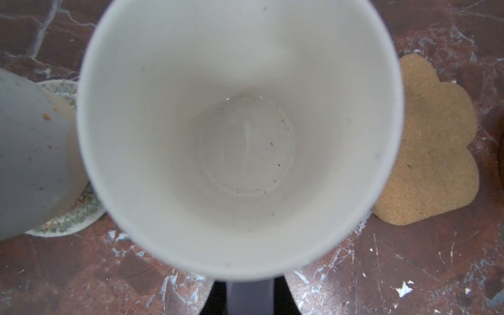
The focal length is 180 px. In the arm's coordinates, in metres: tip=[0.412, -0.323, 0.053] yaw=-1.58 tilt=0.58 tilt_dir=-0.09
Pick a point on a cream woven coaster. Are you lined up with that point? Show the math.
Cream woven coaster: pixel (65, 218)
Going straight down, the gripper lands at: (250, 259)
Error right in the image ≈ -0.129 m
Error up in the image ≈ 0.016 m
Image right, in the arm's axes = (cos(yaw), sin(yaw)) = (cos(-1.58), sin(-1.58)) = (-0.009, -1.000)
Image up, in the arm's axes = (-sin(yaw), cos(yaw)) = (1.000, -0.009)
Move = error right × image right + error up × image up = -0.129 × (-0.009, -1.000) + 0.016 × (1.000, -0.009) = (0.017, 0.129) m
Goal = tip + move = (0.412, -0.323) + (0.017, 0.129) = (0.429, -0.194) m
Distance to move = √(0.017² + 0.129²) = 0.130 m
Lined up (within 0.02 m)? 0.130 ≥ 0.02, so no
